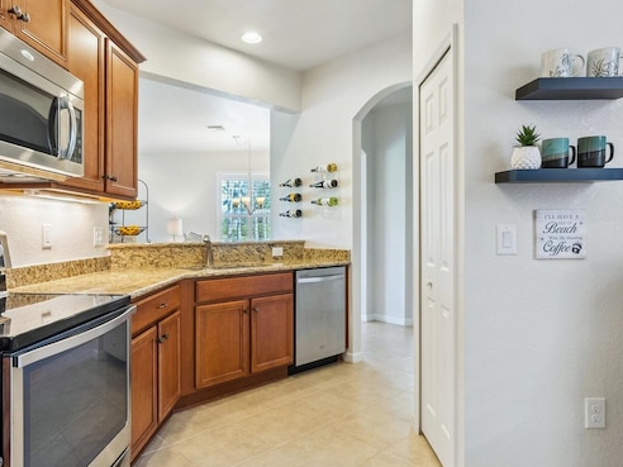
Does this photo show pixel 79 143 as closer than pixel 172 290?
Yes

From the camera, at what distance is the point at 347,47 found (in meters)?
3.80

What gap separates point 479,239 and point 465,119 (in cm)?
48

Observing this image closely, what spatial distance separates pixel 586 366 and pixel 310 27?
112 inches

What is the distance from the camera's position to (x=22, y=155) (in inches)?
58.8

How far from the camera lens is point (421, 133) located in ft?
8.35

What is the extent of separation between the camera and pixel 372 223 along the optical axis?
5677mm

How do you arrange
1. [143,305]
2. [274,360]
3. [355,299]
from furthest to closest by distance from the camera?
1. [355,299]
2. [274,360]
3. [143,305]

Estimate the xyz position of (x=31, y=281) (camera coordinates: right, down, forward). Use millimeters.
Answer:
(-1406, 241, 2166)

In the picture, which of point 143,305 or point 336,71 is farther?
point 336,71

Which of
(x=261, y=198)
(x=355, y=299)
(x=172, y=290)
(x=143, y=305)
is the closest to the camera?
(x=143, y=305)

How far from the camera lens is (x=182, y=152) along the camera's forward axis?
838 centimetres

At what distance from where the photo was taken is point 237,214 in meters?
8.49

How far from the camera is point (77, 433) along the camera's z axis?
147cm

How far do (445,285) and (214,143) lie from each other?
20.5 ft

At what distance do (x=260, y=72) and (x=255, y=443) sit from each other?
119 inches

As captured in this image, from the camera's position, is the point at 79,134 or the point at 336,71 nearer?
the point at 79,134

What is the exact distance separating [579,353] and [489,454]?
0.53 metres

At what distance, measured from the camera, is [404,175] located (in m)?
5.35

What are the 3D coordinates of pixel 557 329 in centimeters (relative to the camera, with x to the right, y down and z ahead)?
(97, 38, 184)

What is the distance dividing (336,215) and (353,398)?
159 cm

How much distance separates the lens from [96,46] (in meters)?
2.28

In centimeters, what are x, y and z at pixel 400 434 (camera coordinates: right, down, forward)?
(49, 113, 255)
